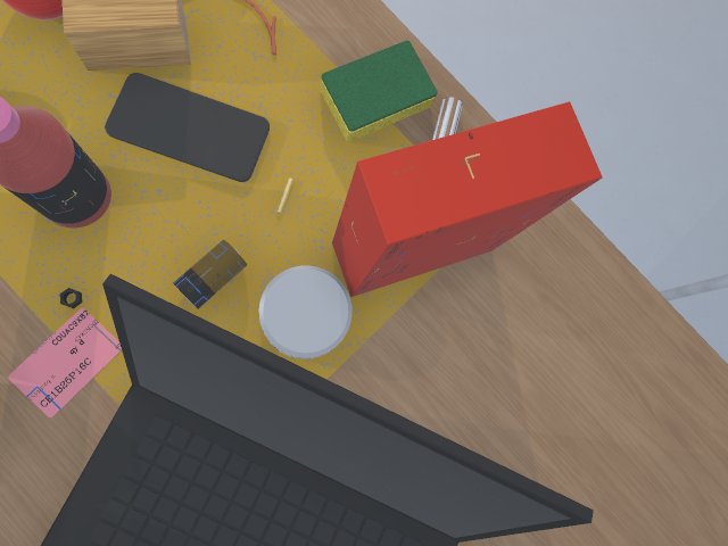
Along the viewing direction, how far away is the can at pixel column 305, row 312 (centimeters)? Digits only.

51.5

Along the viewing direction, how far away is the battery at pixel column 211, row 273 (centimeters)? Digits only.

51.3

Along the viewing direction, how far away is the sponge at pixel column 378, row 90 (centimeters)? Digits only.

57.2

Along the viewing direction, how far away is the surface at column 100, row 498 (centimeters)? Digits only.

48.3

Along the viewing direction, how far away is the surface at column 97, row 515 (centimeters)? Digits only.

48.0

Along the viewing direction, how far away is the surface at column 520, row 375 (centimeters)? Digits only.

56.6

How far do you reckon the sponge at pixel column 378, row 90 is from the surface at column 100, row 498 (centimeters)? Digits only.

45.5

